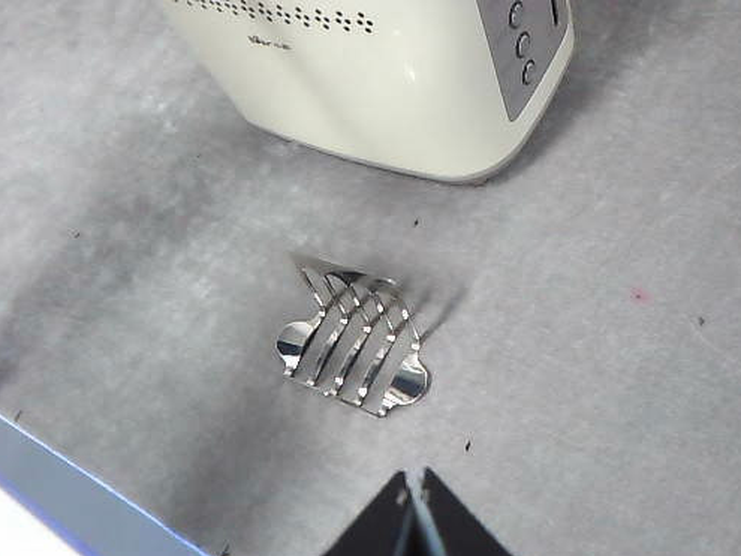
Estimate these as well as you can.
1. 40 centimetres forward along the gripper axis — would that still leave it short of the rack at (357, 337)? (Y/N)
N
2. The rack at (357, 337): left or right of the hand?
left
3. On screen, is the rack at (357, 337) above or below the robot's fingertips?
above
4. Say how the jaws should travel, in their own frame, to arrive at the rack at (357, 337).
left by 3.8 centimetres, down by 7.6 centimetres, forward by 31.2 centimetres
